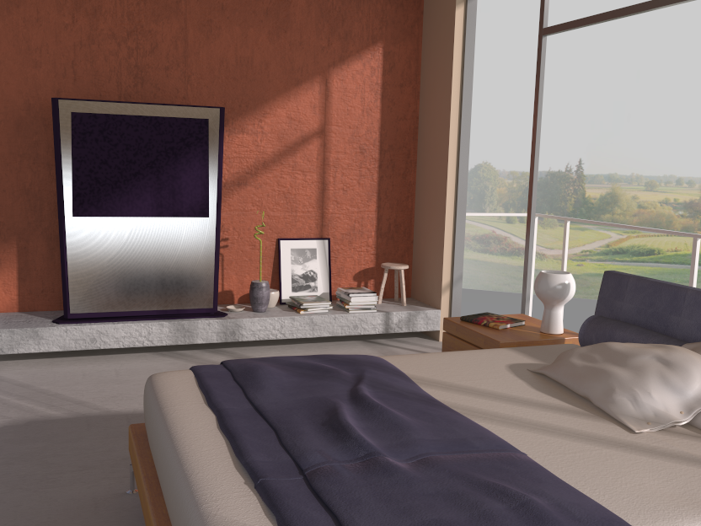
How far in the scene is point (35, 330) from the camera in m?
5.14

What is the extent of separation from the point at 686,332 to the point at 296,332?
10.3ft

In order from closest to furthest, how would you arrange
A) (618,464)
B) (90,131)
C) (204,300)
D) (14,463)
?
1. (618,464)
2. (14,463)
3. (90,131)
4. (204,300)

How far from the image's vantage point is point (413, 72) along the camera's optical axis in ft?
21.4

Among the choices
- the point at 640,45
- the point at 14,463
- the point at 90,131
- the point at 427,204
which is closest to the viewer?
the point at 14,463

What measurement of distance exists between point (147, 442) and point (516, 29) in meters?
21.2

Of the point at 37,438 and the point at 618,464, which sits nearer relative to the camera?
the point at 618,464

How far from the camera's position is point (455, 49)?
599cm

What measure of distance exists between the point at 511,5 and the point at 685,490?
2174cm

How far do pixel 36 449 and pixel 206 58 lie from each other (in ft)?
11.0

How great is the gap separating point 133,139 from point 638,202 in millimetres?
18875

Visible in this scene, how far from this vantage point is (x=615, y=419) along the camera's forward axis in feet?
9.05

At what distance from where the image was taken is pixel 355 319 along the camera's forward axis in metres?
6.00

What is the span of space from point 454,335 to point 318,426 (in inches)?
81.6

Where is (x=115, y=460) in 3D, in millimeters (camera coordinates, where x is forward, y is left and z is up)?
(3628, 1145, -960)

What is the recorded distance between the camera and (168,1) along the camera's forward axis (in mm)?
5700

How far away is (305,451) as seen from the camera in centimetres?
226

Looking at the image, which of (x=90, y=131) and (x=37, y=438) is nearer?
(x=37, y=438)

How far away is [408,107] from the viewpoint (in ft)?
21.4

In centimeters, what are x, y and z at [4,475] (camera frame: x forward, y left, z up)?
(342, 158, -97)

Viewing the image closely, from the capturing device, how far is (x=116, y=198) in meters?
5.35

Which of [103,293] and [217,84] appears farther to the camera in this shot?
[217,84]

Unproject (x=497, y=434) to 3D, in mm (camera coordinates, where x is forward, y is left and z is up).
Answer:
(2562, -502, -586)
